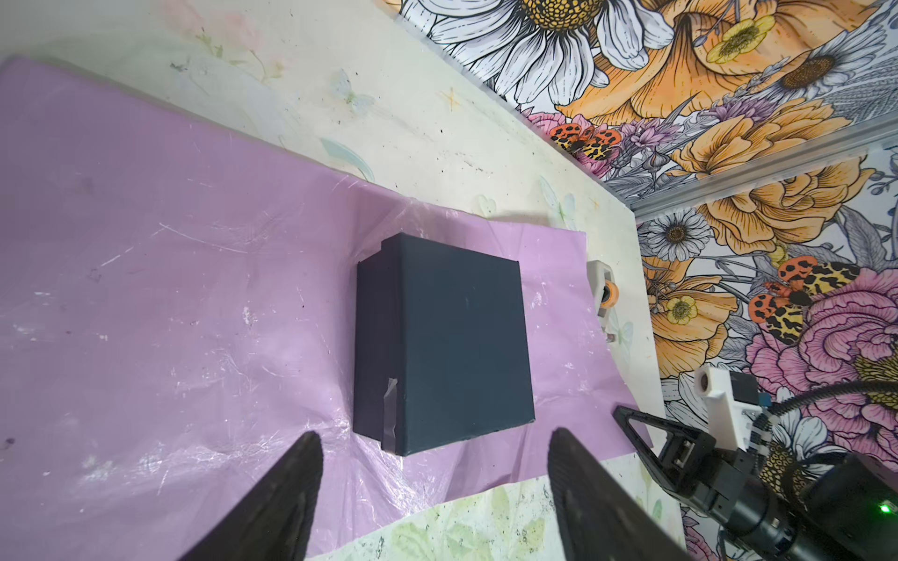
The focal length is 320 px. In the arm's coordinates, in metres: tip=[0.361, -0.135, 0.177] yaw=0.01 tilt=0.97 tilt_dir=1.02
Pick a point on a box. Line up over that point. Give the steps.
Box: at (444, 388)
Where the gripper would land: (286, 412)
Offset right in the image: about 0.078 m
Offset up in the image: about 0.013 m
Image right, in the arm's axes = (cos(yaw), sin(yaw)) = (cos(0.01), sin(0.01)) = (1.000, 0.010)
Image up, in the arm's axes = (-sin(yaw), cos(yaw)) = (-0.010, 1.000)
Move = offset right * image right + offset up * image up = 0.078 * (1.000, 0.010) + 0.013 * (-0.010, 1.000) = (0.078, 0.014) m
New position = tip + move = (0.361, -0.135) + (0.078, 0.014) = (0.439, -0.121) m
Distance to move = sqrt(0.078^2 + 0.014^2) = 0.079 m
Already lined up (within 0.02 m)? 0.079 >= 0.02, so no
